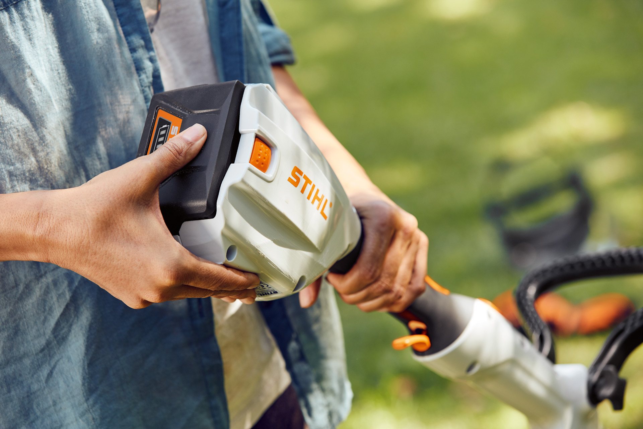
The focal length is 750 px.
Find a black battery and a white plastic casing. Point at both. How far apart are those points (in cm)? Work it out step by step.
Black battery: at (211, 158), depth ≈ 46.2 cm
White plastic casing: at (275, 205), depth ≈ 48.5 cm
Gap in the image plane ≈ 4.8 cm
Depth gap = 48.5 − 46.2 = 2.3 cm
Total distance = √(gap in the image plane² + depth gap²) = √(4.8² + 2.3²) = 5.3 cm
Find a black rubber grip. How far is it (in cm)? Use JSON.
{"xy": [348, 258], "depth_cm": 57.9}
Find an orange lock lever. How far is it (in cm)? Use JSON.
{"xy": [414, 339], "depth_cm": 61.9}
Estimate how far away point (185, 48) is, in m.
0.563
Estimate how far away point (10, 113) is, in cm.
46.3
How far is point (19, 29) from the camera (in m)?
0.465
